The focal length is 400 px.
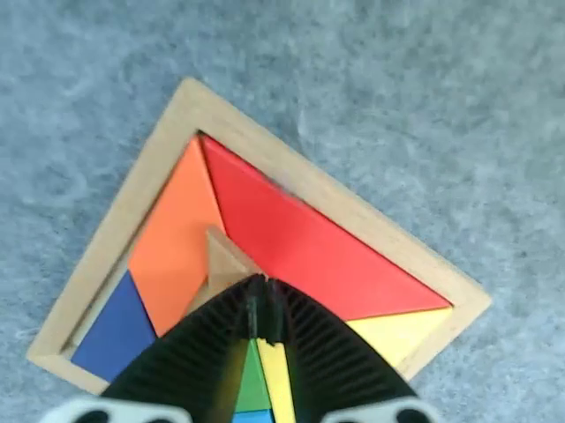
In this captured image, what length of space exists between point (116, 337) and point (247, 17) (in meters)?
0.116

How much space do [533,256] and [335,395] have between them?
9.5cm

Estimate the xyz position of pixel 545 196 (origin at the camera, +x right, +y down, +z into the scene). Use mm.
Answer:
(82, -5, 130)

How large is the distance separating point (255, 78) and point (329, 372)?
0.083 m

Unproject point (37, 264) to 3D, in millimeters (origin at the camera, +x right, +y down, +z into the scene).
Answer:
(-91, 19, 142)

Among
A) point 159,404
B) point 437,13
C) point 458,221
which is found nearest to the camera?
point 159,404

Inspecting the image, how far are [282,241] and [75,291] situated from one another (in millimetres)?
73

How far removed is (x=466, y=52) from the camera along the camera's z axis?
11.5 cm

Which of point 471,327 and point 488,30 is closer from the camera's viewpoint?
point 488,30

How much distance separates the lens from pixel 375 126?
12.2cm

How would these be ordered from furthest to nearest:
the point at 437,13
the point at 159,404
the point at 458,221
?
the point at 458,221
the point at 437,13
the point at 159,404

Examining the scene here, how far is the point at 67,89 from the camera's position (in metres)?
0.120

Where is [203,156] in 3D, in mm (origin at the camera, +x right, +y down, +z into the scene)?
(-26, -16, 117)

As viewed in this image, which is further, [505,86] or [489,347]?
[489,347]

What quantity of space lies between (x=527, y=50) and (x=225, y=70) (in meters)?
0.088

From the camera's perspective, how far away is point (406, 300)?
13.3cm

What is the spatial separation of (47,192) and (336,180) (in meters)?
0.095

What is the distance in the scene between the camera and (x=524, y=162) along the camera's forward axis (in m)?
0.126

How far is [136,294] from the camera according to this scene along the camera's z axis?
13.5 centimetres

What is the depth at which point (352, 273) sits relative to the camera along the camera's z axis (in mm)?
130

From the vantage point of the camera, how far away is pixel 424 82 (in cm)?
11.8

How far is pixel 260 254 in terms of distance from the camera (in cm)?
12.8

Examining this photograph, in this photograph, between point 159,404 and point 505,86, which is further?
point 505,86
